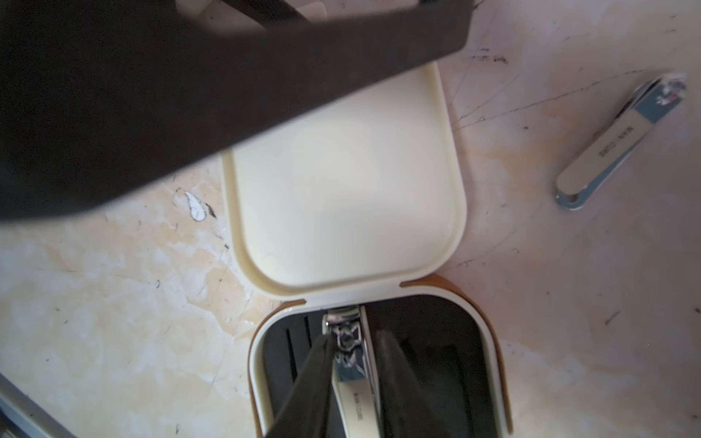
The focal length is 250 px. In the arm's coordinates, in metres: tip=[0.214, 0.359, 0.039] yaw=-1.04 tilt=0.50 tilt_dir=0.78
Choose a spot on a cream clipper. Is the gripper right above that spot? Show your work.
Cream clipper: at (352, 379)
Spot straight below the gripper: (352, 353)
Gap right in the image ≈ 0.000 m
Gap up in the image ≈ -0.009 m
Image right, in the arm's axes = (cos(yaw), sin(yaw)) = (cos(-1.04), sin(-1.04)) = (0.506, -0.862)
Image up, in the arm's axes = (-sin(yaw), cos(yaw)) = (0.862, 0.506)
Move = gap right × image right + gap up × image up = 0.000 × (0.506, -0.862) + (-0.009) × (0.862, 0.506) = (-0.008, -0.005) m
Goal = tip + move = (0.214, 0.359) + (-0.008, -0.005) = (0.206, 0.354) m
Length of the move = √((-0.008)² + (-0.005)²) = 0.009 m
Lined up (within 0.02 m)? 0.009 < 0.02, so yes
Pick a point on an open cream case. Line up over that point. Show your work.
Open cream case: at (341, 181)
Spot straight below the gripper: (352, 353)
Gap right in the image ≈ -0.008 m
Gap up in the image ≈ 0.066 m
Image right, in the arm's axes = (cos(yaw), sin(yaw)) = (cos(-1.04), sin(-1.04)) = (0.506, -0.862)
Image up, in the arm's axes = (-sin(yaw), cos(yaw)) = (0.862, 0.506)
Move = gap right × image right + gap up × image up = -0.008 × (0.506, -0.862) + 0.066 × (0.862, 0.506) = (0.053, 0.040) m
Goal = tip + move = (0.214, 0.359) + (0.053, 0.040) = (0.267, 0.399) m
Length of the move = √(0.053² + 0.040²) = 0.066 m
Already lined up (within 0.02 m)? 0.066 ≥ 0.02, so no
